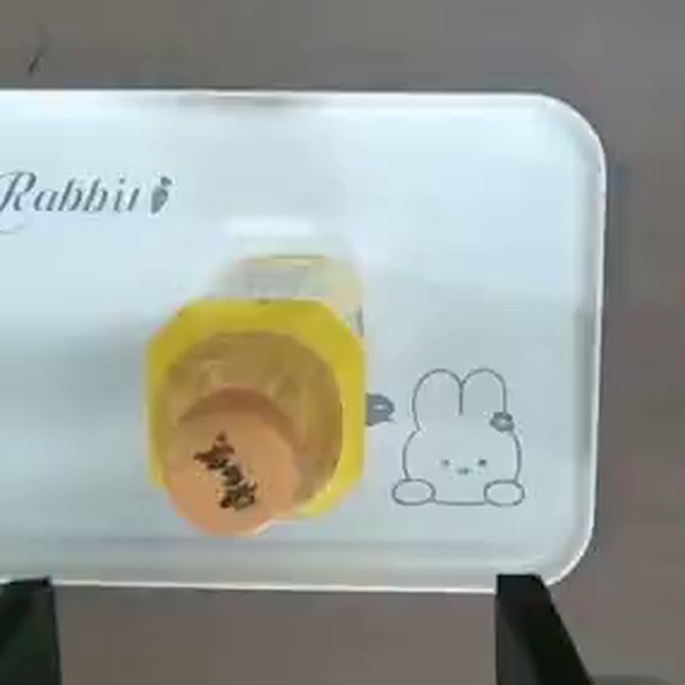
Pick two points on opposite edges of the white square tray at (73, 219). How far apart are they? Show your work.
Physical span ≈ 22.2 cm
Edges: (250, 585), (254, 94)
Span in pixels = √((254 - 250)² + (585 - 94)²) = 491 px
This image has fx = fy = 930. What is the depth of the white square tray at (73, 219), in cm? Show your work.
Depth = focal length × physical span / span in pixels = 930 × 22.2 / 491 = 42.0 cm
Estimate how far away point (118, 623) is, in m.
0.428
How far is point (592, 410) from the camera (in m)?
0.414
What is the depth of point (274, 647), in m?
0.428
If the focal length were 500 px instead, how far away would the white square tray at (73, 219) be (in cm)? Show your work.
Depth = focal length × physical span / span in pixels = 500 × 22.2 / 491 = 22.6 cm
